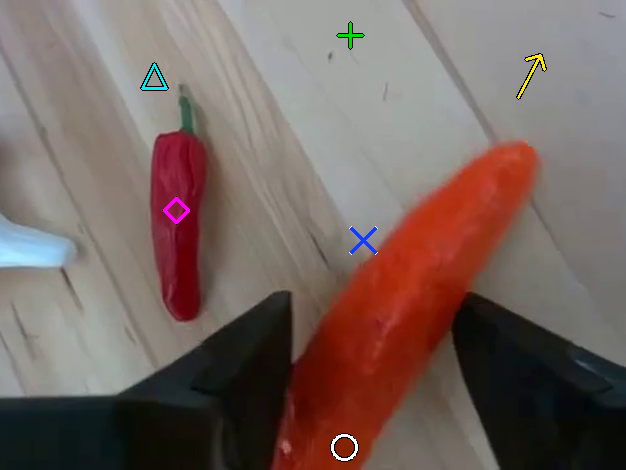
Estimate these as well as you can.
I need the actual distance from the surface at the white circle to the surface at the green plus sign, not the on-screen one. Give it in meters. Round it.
approx. 0.10 m
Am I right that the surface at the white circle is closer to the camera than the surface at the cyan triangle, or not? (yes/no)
yes
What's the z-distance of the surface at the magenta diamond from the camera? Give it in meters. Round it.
approx. 0.12 m
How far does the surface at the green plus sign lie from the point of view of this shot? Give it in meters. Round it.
approx. 0.11 m
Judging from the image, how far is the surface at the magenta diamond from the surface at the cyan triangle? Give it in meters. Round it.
approx. 0.05 m
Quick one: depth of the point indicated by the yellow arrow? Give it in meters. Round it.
approx. 0.10 m
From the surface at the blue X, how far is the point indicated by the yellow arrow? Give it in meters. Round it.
approx. 0.06 m
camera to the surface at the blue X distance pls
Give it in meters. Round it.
approx. 0.11 m
